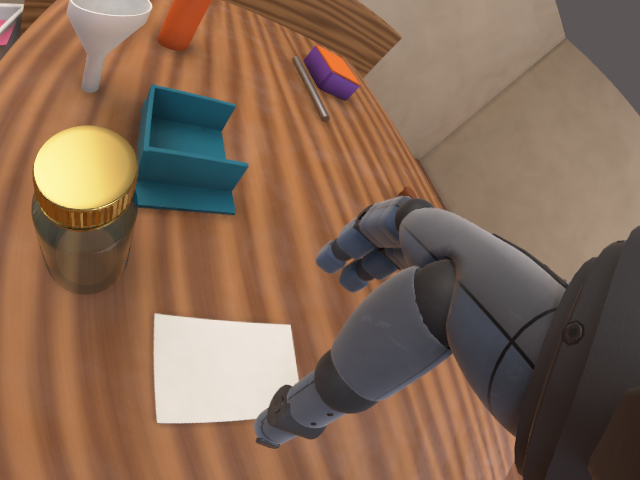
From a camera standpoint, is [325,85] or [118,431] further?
[325,85]

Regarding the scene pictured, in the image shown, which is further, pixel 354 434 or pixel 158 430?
pixel 354 434

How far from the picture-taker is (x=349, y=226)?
16.3cm

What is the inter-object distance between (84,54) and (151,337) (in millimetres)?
367

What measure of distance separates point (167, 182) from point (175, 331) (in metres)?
0.14

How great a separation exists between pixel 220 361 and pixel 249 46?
0.58 metres

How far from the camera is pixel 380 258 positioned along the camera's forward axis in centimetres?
16.0

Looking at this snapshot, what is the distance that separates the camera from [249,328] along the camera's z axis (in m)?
0.24

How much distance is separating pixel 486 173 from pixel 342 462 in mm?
3131

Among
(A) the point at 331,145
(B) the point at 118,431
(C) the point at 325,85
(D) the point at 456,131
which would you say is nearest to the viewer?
(B) the point at 118,431

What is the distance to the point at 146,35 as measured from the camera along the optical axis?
1.133ft

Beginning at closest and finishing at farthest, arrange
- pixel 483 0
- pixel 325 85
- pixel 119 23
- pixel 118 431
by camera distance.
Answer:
pixel 118 431 → pixel 119 23 → pixel 325 85 → pixel 483 0

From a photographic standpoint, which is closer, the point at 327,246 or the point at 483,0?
the point at 327,246

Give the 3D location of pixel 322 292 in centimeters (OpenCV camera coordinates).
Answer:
(0.3, 5.5, 31.1)

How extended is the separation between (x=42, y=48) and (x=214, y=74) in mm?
267

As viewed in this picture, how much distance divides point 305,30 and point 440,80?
5.661 feet

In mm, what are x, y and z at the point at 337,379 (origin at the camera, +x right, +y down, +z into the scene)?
(5, 40, 80)

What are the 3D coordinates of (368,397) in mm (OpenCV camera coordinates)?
(14, 44, 77)

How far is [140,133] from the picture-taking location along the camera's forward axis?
0.25 m

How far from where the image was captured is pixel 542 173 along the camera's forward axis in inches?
88.99

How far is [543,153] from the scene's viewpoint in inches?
88.19

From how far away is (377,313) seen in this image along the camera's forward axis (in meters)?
0.07

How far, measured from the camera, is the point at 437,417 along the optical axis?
1.035 feet
